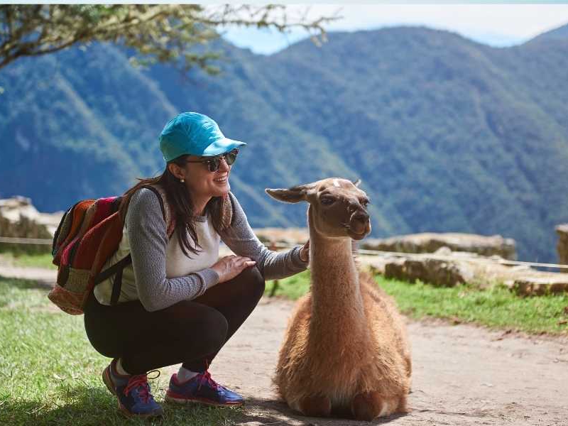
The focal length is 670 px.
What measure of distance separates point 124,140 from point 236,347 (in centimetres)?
6145

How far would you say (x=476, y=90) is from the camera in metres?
69.9

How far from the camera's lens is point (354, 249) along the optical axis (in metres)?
3.86

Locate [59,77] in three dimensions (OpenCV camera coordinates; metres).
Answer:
(-21.16, -12.84, 62.74)

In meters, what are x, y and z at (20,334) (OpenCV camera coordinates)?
(-2.20, 1.01, 5.54)

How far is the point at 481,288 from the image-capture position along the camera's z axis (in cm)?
759

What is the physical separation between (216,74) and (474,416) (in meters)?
11.2

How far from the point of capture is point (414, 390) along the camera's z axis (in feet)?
14.0

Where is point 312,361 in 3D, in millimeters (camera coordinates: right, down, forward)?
(150, 778, 3486)

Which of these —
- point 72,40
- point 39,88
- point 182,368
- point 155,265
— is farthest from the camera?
point 39,88

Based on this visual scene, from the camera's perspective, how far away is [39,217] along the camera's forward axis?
1517cm

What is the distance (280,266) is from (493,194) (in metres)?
61.7

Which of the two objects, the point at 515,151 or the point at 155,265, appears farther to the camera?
the point at 515,151

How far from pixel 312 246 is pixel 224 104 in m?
65.8

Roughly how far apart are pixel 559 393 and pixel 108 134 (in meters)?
63.1

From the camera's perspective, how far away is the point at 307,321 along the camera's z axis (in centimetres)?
377

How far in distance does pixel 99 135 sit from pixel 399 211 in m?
29.4

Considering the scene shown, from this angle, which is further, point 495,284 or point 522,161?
point 522,161

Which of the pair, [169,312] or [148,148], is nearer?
[169,312]

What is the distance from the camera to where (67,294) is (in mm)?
3226

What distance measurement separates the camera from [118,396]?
128 inches

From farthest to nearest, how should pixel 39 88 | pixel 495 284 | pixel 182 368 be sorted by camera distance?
1. pixel 39 88
2. pixel 495 284
3. pixel 182 368

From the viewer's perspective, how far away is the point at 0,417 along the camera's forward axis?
3.26 metres
